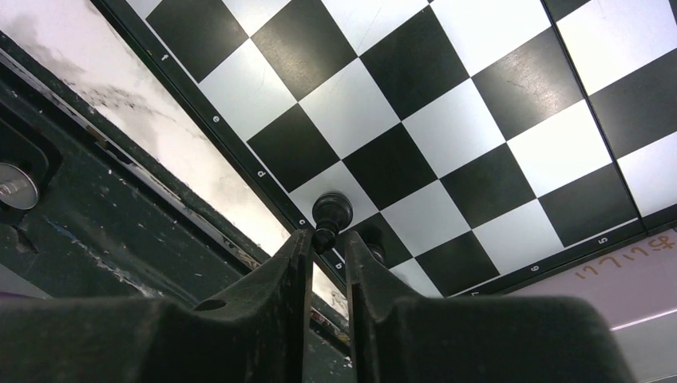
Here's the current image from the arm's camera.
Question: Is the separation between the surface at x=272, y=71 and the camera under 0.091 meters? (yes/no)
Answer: No.

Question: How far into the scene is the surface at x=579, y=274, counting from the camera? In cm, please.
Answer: About 16.4 centimeters.

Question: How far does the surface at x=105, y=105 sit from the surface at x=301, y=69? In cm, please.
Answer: About 11.2 centimeters.

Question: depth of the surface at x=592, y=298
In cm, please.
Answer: About 15.2 centimeters.

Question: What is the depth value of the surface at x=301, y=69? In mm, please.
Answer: About 141 millimeters.

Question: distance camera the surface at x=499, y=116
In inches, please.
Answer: About 5.5 inches.

